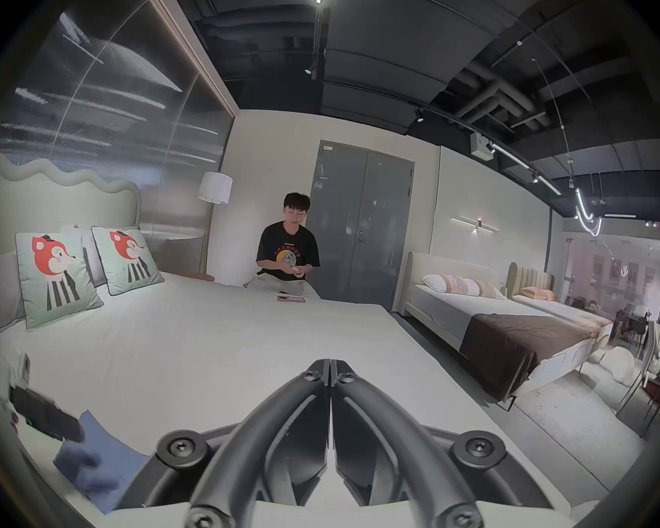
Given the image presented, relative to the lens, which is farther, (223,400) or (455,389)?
(455,389)

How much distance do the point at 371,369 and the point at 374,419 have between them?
62.6 cm

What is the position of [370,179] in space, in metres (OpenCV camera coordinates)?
(0.569, -1.215, 2.847)

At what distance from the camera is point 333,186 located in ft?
9.224

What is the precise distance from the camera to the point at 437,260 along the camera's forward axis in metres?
2.849

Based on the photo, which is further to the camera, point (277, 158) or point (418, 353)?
point (277, 158)

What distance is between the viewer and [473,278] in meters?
2.849

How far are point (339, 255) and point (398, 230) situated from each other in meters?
0.945

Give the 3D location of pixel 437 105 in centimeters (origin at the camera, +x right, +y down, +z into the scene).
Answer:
(179.4, -270.7, 262.8)

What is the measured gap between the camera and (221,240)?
8.820 feet

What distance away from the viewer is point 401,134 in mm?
2802

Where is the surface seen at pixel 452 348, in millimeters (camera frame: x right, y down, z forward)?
(1258, 871, 1835)

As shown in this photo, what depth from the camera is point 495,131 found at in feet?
8.875

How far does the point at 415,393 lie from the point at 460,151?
155.02 inches

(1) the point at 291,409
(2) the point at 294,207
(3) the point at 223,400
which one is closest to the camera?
(1) the point at 291,409

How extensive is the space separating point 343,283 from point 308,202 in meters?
1.617

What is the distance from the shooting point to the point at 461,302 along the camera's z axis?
6.291 feet

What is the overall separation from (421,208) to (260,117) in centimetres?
280.6

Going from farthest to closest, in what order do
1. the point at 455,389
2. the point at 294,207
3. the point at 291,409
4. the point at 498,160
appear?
the point at 498,160, the point at 294,207, the point at 455,389, the point at 291,409

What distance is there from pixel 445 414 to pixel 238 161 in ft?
10.870

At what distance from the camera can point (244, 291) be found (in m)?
1.224

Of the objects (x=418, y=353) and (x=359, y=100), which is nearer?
(x=418, y=353)

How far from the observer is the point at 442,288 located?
7.995 feet
